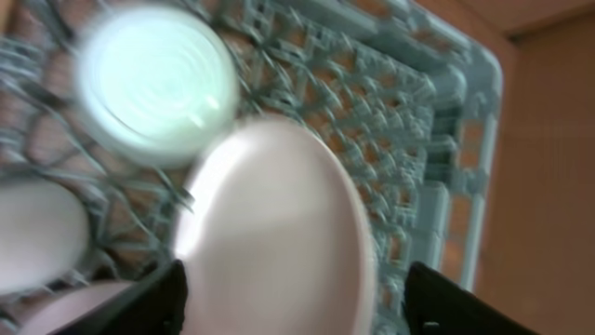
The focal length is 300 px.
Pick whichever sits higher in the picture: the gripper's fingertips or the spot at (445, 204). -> The spot at (445, 204).
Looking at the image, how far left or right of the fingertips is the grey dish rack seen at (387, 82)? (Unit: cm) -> Right: 11.5 cm.
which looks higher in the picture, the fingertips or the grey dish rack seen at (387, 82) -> The grey dish rack seen at (387, 82).
